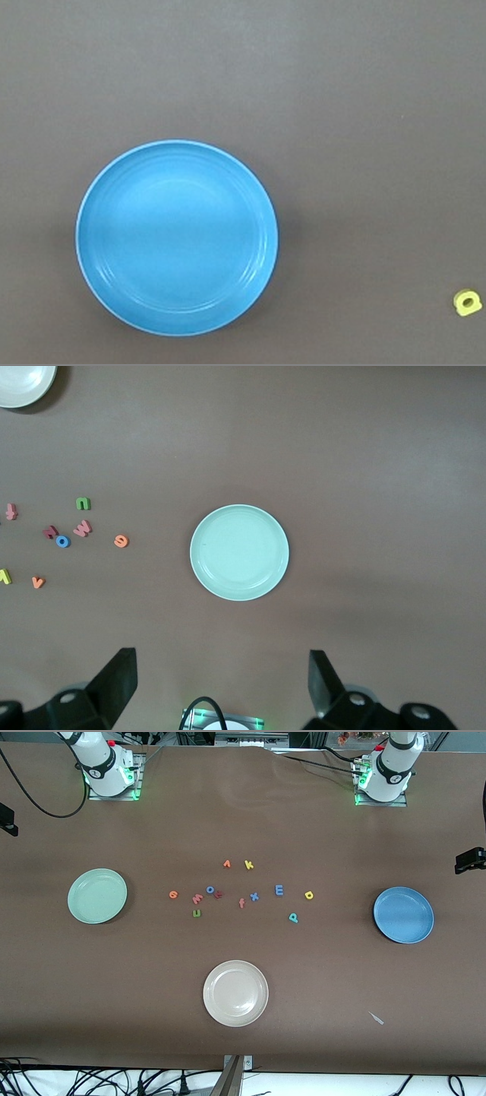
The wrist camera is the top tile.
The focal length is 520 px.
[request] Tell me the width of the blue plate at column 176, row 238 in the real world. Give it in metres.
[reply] 0.197 m
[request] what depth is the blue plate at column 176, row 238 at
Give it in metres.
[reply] 0.525 m
